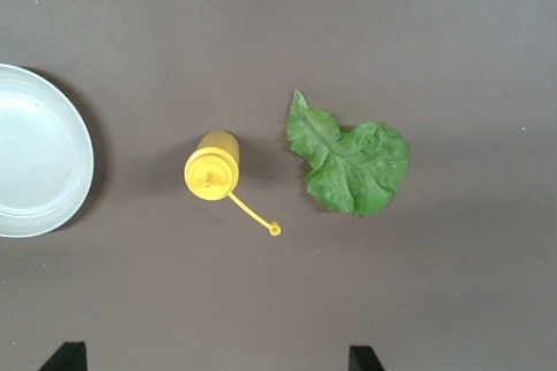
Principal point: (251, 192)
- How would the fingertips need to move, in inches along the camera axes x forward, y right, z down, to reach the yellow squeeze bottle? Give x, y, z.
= (8.5, -0.9, -3.2)
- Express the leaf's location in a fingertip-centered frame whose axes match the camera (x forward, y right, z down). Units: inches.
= (14.1, 5.3, -3.6)
